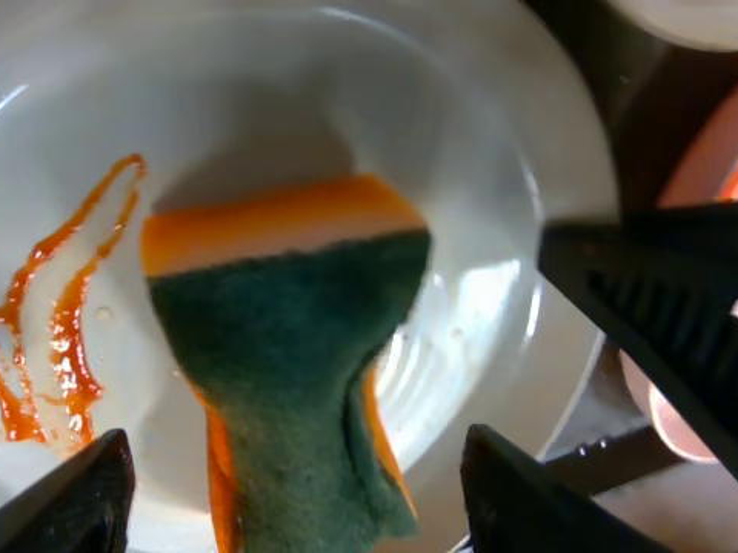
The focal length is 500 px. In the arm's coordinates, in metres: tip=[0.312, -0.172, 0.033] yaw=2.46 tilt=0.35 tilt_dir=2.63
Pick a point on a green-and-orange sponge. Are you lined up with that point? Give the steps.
Green-and-orange sponge: pixel (292, 346)
Spot straight below the gripper: (284, 429)
Offset right in the picture: about 0.002 m
Offset up in the picture: about 0.020 m
Picture right, in the arm's axes = (cos(yaw), sin(yaw)) = (cos(2.46), sin(2.46)) = (-0.777, 0.630)
Picture up, in the arm's axes = (-sin(yaw), cos(yaw)) = (-0.630, -0.777)
Move = offset right * picture right + offset up * picture up = 0.002 * (-0.777, 0.630) + 0.020 * (-0.630, -0.777) = (-0.014, -0.014) m
Target = tip + move = (0.312, -0.172) + (-0.014, -0.014) = (0.298, -0.186) m
Length of the move = sqrt((-0.014)^2 + (-0.014)^2) = 0.01980 m
Lined up (within 0.02 m)? 0.01980 < 0.02, so yes
